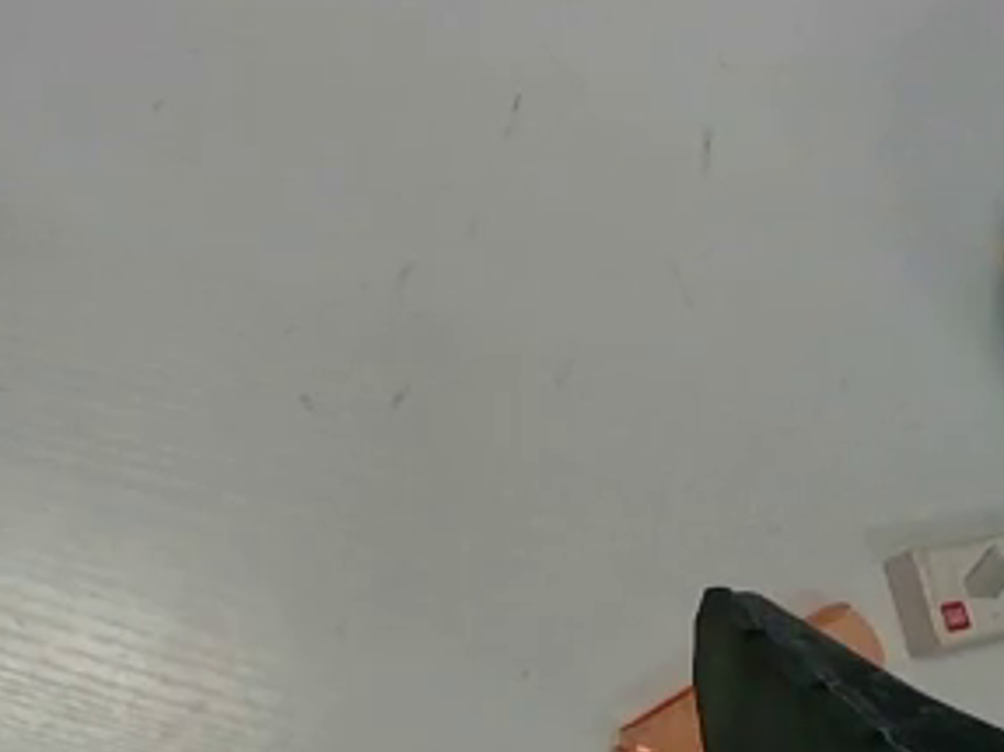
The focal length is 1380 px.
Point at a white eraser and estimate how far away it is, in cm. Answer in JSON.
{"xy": [981, 589], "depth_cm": 40.0}
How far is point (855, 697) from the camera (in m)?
0.107
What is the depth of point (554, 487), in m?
0.403
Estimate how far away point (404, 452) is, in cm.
39.8
